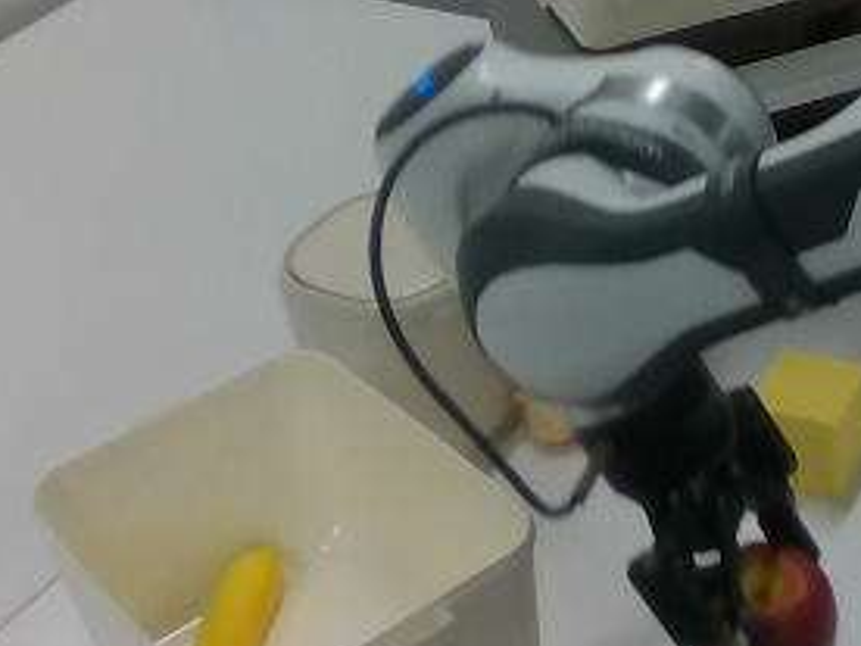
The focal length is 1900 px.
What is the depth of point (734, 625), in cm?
93.5
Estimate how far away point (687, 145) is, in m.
0.786
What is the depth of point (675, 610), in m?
0.913
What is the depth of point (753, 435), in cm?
100.7
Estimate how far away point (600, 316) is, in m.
0.731
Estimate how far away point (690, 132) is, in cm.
79.1
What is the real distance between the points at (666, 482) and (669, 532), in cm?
2.9
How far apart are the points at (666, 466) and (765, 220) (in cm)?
24.8
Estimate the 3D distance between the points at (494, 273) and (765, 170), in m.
0.120
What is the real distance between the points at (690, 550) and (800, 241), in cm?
29.7
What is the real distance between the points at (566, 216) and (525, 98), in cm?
10.8
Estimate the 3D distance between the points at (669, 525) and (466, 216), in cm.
19.5
